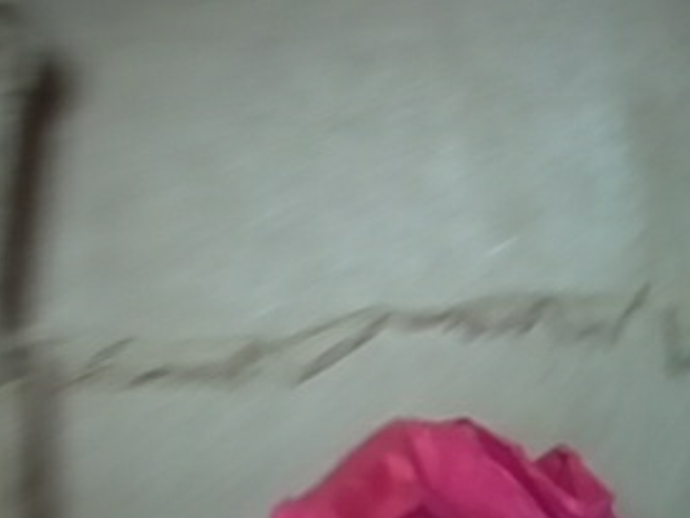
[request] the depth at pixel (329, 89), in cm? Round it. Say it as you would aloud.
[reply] ten centimetres
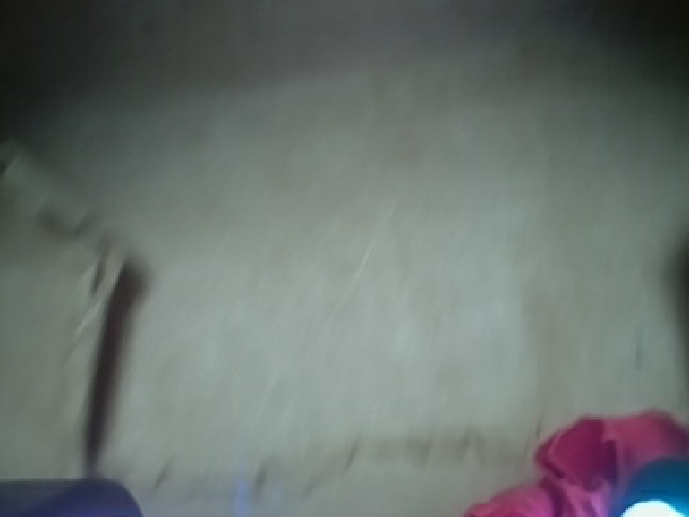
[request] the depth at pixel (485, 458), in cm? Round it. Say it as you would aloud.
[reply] nine centimetres
